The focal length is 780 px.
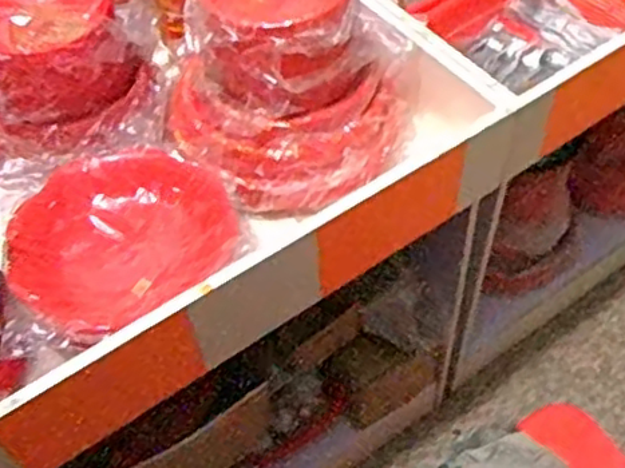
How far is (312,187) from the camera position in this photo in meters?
0.98

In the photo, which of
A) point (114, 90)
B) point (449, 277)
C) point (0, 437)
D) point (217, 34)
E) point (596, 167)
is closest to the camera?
point (0, 437)

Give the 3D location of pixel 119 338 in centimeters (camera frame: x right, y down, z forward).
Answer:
(-19.8, 10.8, 80.0)

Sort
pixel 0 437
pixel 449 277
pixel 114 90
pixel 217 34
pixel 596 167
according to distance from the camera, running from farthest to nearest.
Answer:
1. pixel 596 167
2. pixel 449 277
3. pixel 114 90
4. pixel 217 34
5. pixel 0 437

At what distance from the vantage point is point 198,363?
35.50 inches

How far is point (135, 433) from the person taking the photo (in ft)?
3.56

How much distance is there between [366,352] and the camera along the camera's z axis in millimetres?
1347

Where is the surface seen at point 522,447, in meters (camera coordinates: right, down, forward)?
(0.282, 0.287, 1.055)

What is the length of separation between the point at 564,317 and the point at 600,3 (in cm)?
75.7

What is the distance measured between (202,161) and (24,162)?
8.59 inches

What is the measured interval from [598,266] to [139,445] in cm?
111.7

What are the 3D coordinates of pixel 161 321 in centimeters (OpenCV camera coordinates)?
(-15.7, 9.1, 81.3)

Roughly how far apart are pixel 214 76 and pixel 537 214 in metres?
0.77

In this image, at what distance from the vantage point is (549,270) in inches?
64.49

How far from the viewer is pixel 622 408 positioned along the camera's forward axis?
5.326ft

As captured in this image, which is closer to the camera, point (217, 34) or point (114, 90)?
point (217, 34)

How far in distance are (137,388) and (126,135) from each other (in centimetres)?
33.2

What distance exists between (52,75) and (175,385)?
395 millimetres

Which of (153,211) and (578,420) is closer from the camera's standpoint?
(153,211)

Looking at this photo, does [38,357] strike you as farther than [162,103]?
No

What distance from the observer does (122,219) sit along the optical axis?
0.97 meters

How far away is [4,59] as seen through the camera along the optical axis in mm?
899

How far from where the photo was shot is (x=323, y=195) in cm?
99.5
